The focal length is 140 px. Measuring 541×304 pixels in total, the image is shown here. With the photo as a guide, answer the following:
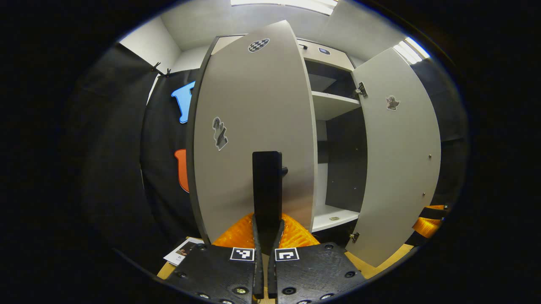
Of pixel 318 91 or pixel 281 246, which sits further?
pixel 318 91

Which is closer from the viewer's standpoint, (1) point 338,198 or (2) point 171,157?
(1) point 338,198

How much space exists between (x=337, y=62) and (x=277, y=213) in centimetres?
49.3

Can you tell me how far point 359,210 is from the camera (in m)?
0.343

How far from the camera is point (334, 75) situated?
0.363 meters

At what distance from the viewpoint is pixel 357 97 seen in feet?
1.057

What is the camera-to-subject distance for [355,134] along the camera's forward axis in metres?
0.379

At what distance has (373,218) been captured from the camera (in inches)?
10.35

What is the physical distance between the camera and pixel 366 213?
0.297 metres

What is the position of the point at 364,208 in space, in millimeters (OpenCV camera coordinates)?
(294, 190, 309)

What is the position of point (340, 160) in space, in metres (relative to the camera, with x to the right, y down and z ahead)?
(0.277, 0.027, 0.482)

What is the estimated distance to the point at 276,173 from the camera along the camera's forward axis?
0.112m

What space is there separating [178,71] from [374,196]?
1.297 m

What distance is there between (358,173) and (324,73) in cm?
40.3

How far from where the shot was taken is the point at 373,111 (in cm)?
27.1

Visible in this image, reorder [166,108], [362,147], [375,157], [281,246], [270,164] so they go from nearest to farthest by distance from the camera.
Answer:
1. [281,246]
2. [270,164]
3. [375,157]
4. [362,147]
5. [166,108]

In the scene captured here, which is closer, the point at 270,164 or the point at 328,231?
the point at 270,164

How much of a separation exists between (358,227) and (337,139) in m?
0.391

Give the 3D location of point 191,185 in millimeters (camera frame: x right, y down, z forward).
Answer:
(-155, 70, 229)

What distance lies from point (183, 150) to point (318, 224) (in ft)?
2.372

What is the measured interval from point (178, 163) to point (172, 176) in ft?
0.307

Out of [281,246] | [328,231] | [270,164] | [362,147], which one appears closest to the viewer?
[281,246]

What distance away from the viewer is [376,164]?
0.925 ft
